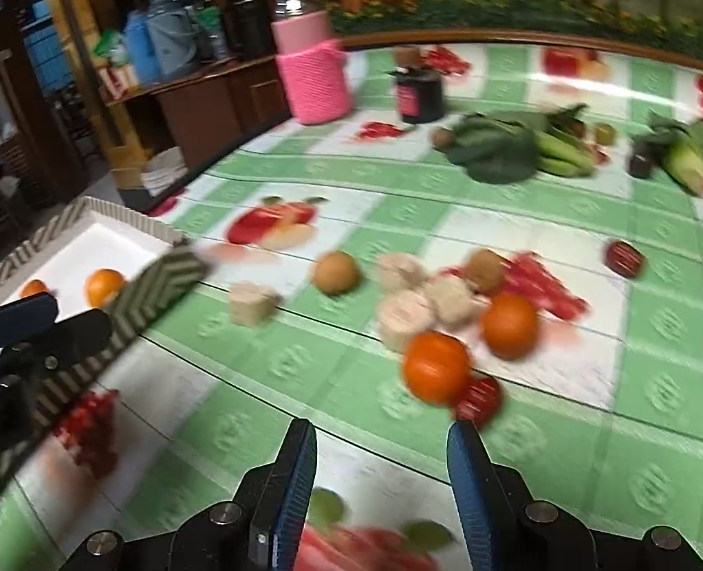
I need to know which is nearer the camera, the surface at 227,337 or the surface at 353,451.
the surface at 353,451
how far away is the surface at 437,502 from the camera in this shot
approx. 6.1 in
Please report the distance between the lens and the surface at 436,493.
approx. 6.2 in
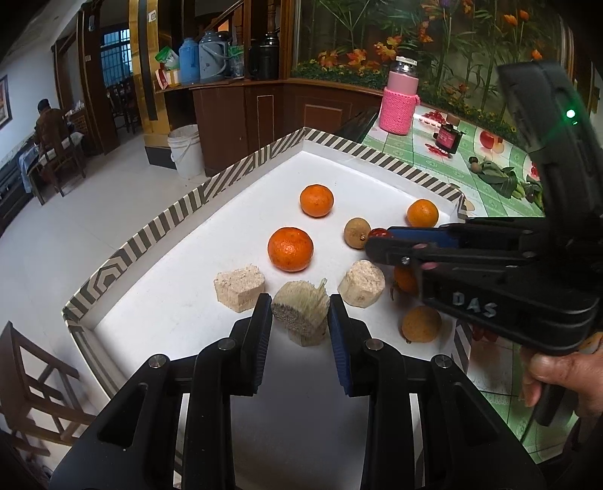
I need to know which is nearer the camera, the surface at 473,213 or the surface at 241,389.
the surface at 241,389
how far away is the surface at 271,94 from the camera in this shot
approx. 46.5 in
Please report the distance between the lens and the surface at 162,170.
approx. 69.8 in
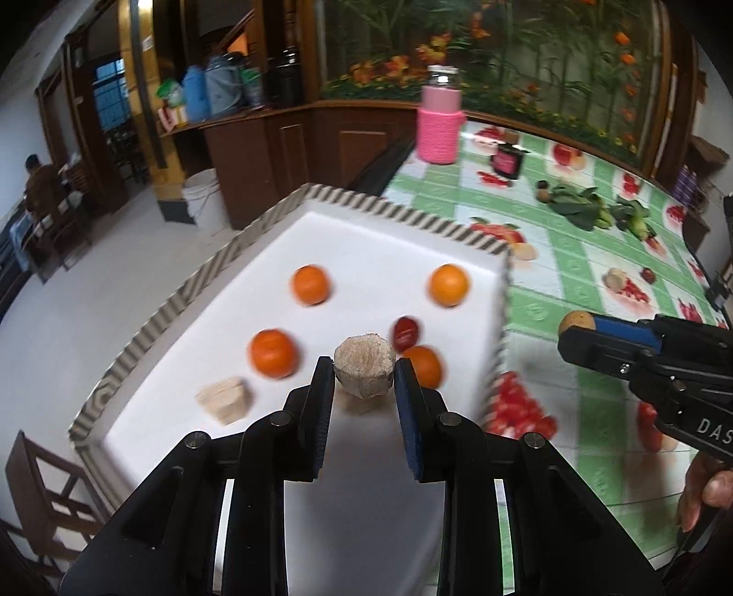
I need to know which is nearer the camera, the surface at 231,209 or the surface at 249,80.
the surface at 249,80
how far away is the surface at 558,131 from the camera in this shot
approx. 36.2 in
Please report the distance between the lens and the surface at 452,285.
approx. 8.2 in
